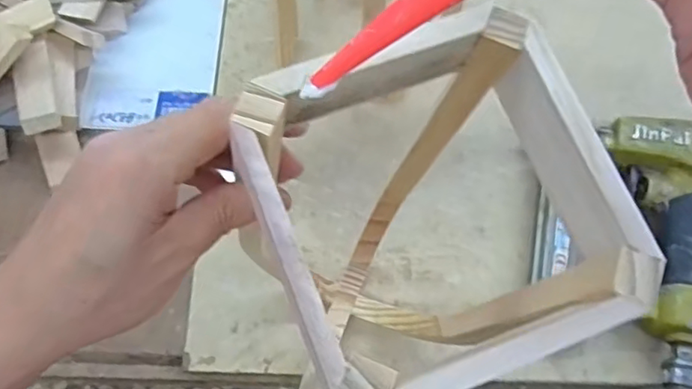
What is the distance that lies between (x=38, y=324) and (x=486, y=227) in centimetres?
35.3

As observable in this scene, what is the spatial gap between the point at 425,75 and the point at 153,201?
11.8 centimetres

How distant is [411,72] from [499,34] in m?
0.035

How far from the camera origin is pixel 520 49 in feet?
0.744

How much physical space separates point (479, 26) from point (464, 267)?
0.862ft

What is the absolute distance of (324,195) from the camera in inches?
18.77

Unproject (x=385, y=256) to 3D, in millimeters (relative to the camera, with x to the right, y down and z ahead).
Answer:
(30, 49, 456)

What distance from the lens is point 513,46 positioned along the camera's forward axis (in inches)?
8.91

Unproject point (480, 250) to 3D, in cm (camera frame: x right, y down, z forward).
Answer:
(10.5, 4.5, 46.5)

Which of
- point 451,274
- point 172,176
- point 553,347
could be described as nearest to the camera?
point 553,347

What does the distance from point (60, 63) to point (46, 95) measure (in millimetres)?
44

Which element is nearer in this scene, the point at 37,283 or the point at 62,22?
the point at 37,283

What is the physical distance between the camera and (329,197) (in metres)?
0.477

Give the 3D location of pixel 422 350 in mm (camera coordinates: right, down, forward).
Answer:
(55, 113, 423)

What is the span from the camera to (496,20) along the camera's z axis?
22.7cm

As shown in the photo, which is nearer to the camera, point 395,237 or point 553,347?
point 553,347

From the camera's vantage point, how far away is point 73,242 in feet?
0.664

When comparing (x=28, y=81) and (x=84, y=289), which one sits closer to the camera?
(x=84, y=289)

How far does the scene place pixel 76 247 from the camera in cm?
20.2

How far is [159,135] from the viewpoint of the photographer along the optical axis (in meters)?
0.213

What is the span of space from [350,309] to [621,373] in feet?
0.645

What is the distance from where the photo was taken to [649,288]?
0.198m

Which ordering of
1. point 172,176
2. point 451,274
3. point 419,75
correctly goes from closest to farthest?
1. point 172,176
2. point 419,75
3. point 451,274
